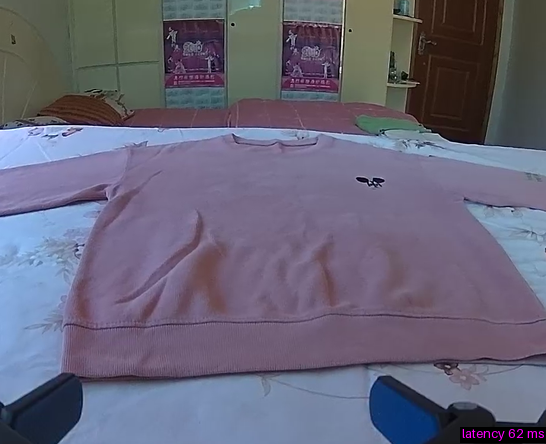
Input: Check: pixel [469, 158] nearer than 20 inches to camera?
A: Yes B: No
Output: B: No
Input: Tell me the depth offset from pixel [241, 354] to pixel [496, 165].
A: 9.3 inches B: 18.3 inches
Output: B: 18.3 inches
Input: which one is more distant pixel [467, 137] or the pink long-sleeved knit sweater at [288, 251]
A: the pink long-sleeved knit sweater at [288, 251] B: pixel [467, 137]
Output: B: pixel [467, 137]
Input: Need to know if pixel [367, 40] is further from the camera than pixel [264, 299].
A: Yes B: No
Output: A: Yes
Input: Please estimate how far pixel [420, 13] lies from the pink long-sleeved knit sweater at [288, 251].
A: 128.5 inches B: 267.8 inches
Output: A: 128.5 inches
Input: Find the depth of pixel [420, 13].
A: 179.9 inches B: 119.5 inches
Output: B: 119.5 inches
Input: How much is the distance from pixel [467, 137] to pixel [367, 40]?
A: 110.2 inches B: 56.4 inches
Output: B: 56.4 inches
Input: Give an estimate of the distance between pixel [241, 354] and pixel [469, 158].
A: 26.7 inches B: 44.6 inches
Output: A: 26.7 inches
